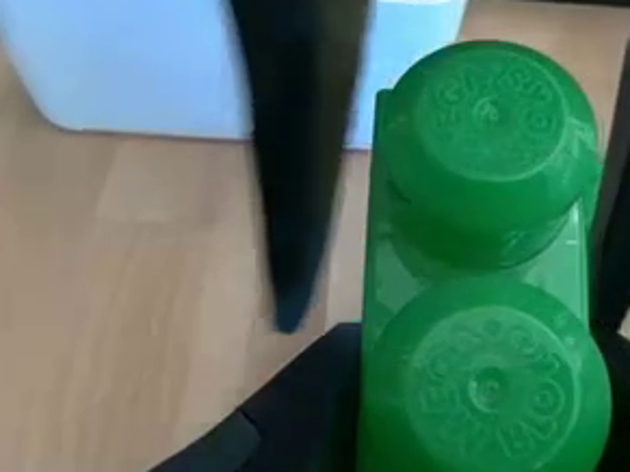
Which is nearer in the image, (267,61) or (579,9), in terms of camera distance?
(267,61)

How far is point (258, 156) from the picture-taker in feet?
0.382

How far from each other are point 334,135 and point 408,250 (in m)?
0.034

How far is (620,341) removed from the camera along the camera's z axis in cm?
9.2

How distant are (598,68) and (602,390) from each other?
12.91 inches

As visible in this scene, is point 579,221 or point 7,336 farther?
point 7,336

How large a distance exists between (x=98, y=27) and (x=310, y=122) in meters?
0.185

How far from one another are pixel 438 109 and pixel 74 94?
0.247 metres

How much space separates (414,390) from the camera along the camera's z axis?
7.3cm

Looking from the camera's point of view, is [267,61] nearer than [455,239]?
No

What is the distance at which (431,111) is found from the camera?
3.25 inches

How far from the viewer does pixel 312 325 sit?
25.8 centimetres

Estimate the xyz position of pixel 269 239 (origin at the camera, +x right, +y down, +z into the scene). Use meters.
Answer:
(-0.007, 0.000, 0.121)

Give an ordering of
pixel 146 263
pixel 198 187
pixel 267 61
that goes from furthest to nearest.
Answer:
pixel 198 187, pixel 146 263, pixel 267 61

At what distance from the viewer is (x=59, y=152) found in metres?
0.313

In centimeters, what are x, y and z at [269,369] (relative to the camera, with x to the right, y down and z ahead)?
(-1.5, 4.6, 24.7)

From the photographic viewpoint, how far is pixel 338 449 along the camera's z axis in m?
0.080

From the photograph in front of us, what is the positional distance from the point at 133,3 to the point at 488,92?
206 mm

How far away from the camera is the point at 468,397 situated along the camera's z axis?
72mm

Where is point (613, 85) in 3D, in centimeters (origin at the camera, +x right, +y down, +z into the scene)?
(15.6, -7.9, 34.8)

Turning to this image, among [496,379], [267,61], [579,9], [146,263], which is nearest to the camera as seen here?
[496,379]

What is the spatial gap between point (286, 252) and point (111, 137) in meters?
0.221

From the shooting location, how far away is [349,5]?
116mm
